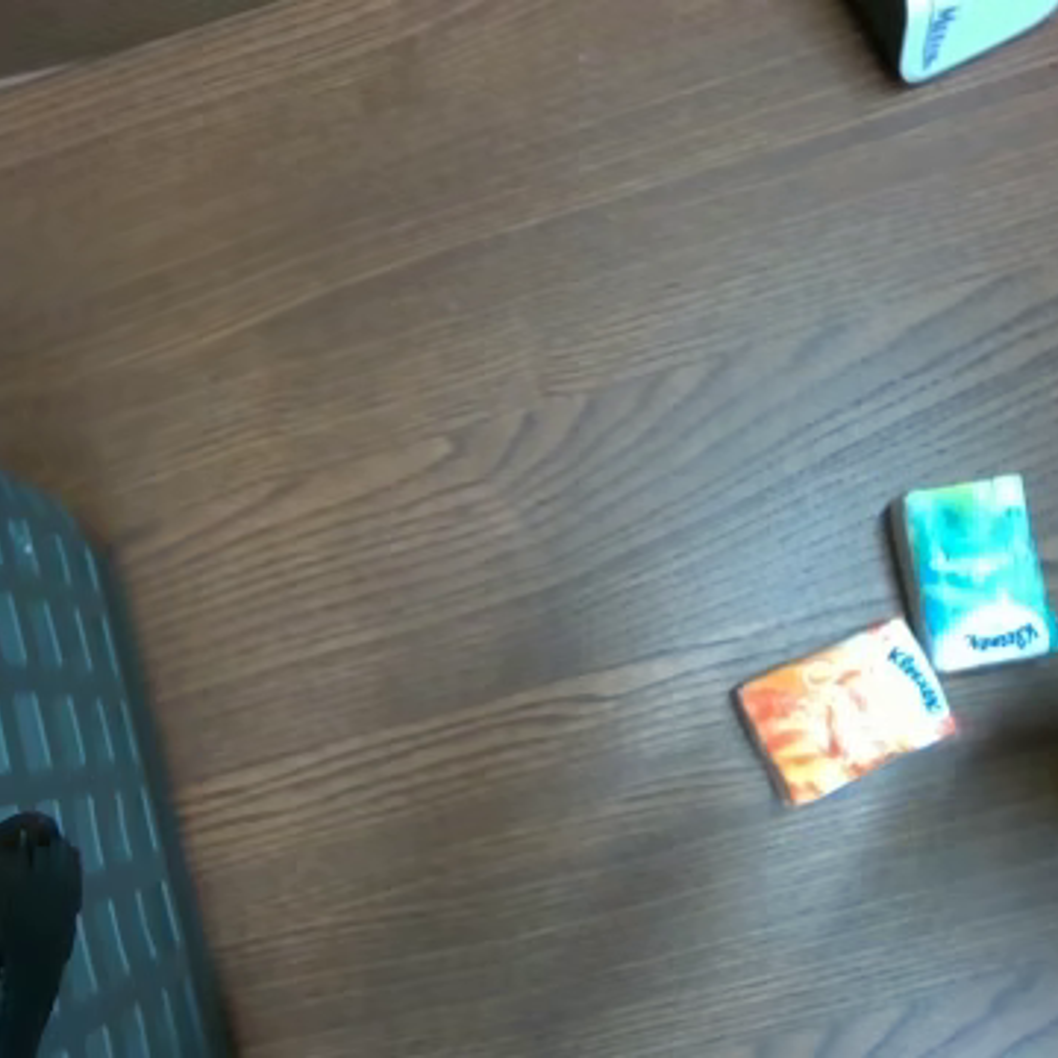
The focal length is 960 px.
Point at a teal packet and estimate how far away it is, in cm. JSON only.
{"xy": [980, 612], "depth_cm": 37.7}
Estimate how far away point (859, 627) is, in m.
0.410
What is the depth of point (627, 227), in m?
0.452
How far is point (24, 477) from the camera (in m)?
0.461
